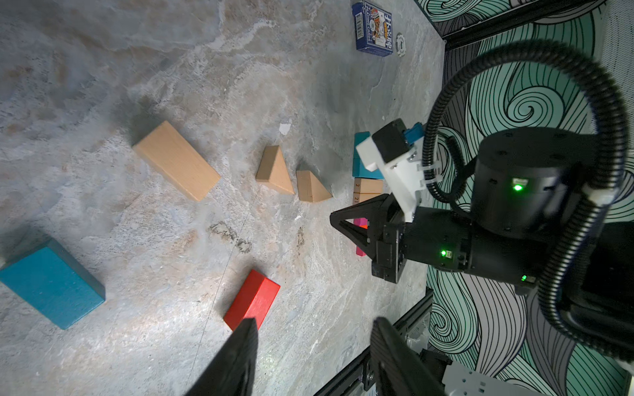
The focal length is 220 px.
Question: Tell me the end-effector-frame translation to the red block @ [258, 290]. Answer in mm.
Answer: Measured from the fingertips in the gripper's own frame, the red block @ [258, 290] lies 59 millimeters to the left, 103 millimeters down and 114 millimeters forward.

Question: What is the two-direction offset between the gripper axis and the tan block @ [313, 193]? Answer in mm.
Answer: Aligning the claw with the tan block @ [313, 193] in gripper coordinates takes 1 millimeter to the right and 36 millimeters down.

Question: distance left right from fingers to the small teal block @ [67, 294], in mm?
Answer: 164 millimeters to the left.

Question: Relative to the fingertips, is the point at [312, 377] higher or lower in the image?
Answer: In the image, the point at [312, 377] appears lower than the fingertips.

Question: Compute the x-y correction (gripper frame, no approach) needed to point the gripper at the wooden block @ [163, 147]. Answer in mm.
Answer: You'd move 116 millimeters to the left and 45 millimeters up.

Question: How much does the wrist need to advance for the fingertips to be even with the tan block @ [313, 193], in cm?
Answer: 20.6 centimeters in the pointing direction.

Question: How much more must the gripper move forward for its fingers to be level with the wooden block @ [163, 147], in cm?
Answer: Around 11.0 centimeters to go.

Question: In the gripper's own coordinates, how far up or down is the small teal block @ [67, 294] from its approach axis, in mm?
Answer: Move 30 millimeters down.

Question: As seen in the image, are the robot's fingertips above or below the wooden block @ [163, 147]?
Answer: In the image, the robot's fingertips are below the wooden block @ [163, 147].

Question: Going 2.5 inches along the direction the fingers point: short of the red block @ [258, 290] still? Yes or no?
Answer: Yes

